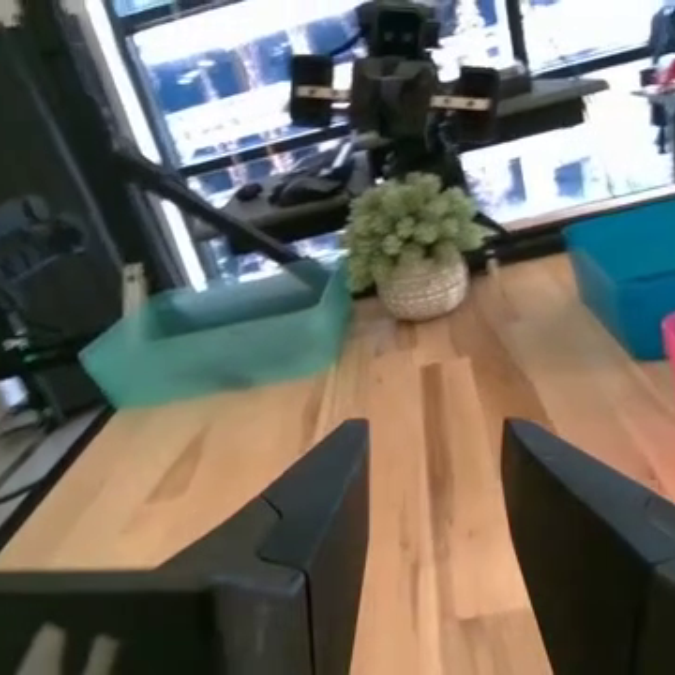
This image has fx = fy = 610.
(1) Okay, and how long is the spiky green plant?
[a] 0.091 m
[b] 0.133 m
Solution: b
